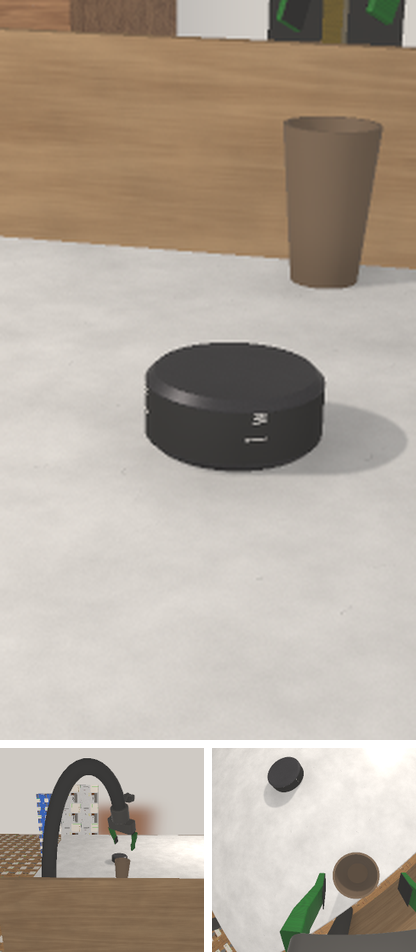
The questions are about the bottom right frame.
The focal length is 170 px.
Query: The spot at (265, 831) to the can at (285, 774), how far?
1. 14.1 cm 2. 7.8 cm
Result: 1
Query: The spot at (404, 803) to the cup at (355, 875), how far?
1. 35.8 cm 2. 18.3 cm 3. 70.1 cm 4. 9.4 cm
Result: 2
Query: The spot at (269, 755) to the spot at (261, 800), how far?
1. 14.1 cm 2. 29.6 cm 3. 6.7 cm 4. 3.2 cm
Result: 1
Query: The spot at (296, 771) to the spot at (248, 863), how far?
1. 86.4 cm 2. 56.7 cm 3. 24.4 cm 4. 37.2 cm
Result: 3
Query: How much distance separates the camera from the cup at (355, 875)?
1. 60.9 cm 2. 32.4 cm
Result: 2
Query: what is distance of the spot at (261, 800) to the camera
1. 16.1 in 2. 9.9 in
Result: 1
